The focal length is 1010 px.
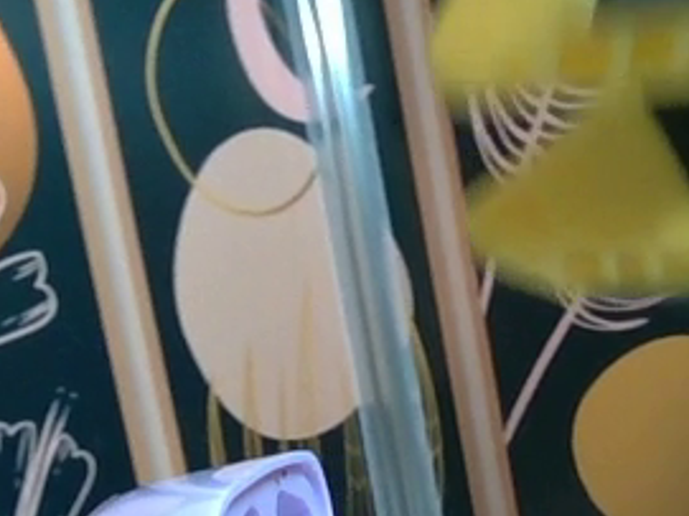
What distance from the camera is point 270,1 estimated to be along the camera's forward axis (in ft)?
2.87

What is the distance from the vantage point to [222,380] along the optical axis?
758 millimetres

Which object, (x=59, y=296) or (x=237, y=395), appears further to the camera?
(x=237, y=395)

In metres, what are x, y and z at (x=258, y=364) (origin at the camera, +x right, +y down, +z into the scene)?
(-0.066, 0.084, 0.791)

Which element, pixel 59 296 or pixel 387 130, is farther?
pixel 387 130

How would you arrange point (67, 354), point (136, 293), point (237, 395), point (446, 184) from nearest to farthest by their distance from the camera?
point (67, 354)
point (136, 293)
point (237, 395)
point (446, 184)

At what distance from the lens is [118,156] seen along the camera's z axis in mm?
720

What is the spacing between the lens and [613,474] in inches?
30.89

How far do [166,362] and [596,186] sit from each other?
0.51 metres

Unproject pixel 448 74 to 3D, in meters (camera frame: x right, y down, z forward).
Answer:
(0.019, -0.033, 0.190)

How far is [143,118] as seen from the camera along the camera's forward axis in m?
0.74

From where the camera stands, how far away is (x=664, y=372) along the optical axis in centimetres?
75.4

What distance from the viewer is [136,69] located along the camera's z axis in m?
0.75

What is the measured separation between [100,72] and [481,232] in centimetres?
52.1

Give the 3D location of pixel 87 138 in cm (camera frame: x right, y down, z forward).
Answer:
(-16.7, -7.6, 70.1)

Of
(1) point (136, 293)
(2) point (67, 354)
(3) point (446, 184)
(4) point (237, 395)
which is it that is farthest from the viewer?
(3) point (446, 184)

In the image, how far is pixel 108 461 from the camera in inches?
26.17

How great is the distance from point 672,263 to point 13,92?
519mm

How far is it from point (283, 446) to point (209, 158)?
22.8 cm

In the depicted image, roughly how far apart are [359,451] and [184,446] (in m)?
0.20

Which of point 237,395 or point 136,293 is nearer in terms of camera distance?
point 136,293

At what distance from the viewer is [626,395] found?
0.77 m

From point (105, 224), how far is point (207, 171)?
11.0 centimetres
